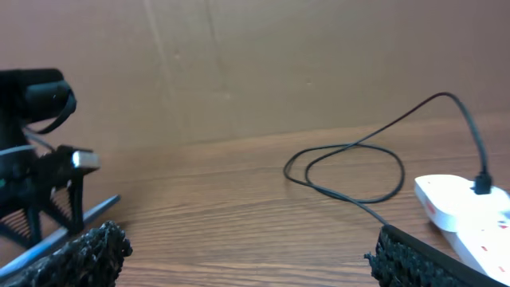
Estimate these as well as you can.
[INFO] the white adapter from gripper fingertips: 27cm
